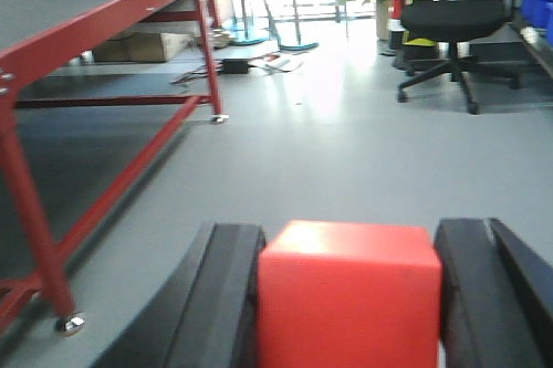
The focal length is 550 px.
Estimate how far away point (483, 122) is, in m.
2.503
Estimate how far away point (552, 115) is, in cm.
251.5
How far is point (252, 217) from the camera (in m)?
1.916
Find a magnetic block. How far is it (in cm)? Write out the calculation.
Pixel: (350, 291)
Endpoints: (259, 306), (438, 306)
Span in pixels = 438 - 259 = 179 px
True span ≈ 3.1 cm
Depth = focal length * true span / span in pixels = 550 * 3.1 / 179 = 9.5 cm
